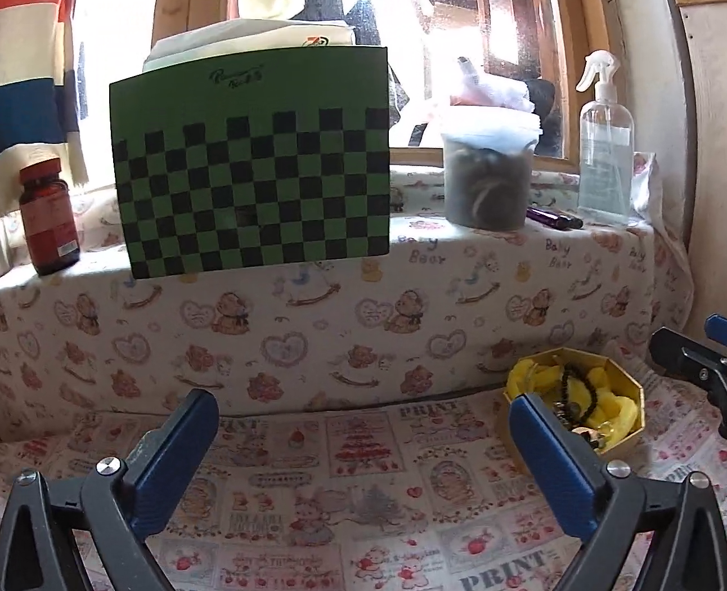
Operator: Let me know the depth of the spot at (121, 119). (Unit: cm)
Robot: 14.8 centimetres
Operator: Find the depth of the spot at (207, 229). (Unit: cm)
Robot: 19.0 centimetres
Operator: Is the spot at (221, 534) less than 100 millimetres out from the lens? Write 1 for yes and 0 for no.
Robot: 0
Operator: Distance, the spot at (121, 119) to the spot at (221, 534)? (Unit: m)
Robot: 0.262 metres
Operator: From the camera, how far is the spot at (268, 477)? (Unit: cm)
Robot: 21.4 centimetres
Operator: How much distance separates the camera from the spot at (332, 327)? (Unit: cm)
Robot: 26.0 centimetres
